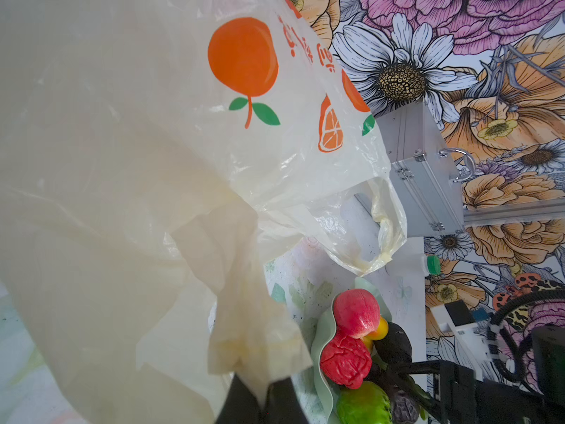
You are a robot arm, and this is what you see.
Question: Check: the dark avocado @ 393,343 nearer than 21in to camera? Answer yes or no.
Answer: Yes.

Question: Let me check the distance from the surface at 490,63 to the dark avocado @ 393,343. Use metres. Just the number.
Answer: 0.516

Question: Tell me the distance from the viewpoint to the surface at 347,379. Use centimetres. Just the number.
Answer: 33.8

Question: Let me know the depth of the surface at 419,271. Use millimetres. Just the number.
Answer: 801

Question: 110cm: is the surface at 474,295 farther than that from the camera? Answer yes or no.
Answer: No.

